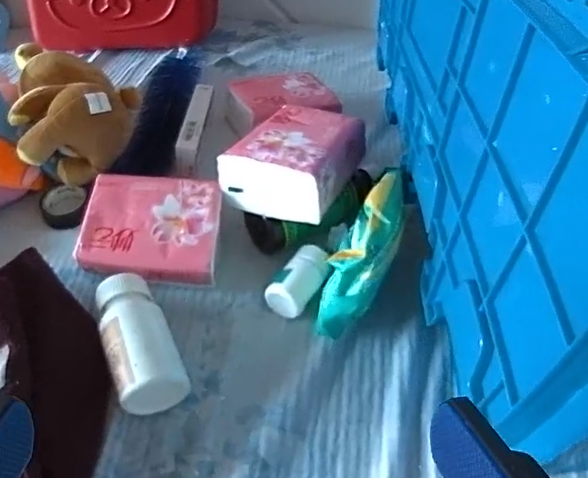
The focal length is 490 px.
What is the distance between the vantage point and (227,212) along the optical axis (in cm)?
45.8

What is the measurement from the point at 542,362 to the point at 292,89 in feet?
1.440

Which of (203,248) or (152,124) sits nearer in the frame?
(203,248)

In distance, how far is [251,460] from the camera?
302 mm

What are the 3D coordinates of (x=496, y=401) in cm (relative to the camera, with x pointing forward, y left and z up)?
(20.0, -9.5, -7.3)

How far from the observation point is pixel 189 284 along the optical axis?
0.396 meters

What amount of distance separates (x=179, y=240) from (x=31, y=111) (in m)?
0.197

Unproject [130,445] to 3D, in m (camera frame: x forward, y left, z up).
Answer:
(0.298, 0.110, -0.143)

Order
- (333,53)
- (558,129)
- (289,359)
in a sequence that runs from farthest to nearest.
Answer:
(333,53), (289,359), (558,129)

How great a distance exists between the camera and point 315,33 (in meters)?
0.760

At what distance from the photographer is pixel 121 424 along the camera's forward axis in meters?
0.307

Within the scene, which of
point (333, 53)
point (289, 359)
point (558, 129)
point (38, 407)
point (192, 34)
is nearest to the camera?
point (558, 129)

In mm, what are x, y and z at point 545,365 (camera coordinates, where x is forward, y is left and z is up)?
(161, -96, -46)

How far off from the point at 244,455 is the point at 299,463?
0.038 meters

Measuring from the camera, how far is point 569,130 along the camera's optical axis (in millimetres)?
148

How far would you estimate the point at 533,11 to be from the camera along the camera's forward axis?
0.171 metres

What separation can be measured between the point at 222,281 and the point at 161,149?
0.161 meters

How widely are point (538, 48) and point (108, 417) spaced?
0.338m

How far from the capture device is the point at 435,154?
0.305 metres

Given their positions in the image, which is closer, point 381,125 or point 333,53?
point 381,125

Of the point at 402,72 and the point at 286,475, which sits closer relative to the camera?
the point at 286,475

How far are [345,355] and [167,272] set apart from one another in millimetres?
151

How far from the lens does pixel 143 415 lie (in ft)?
1.033
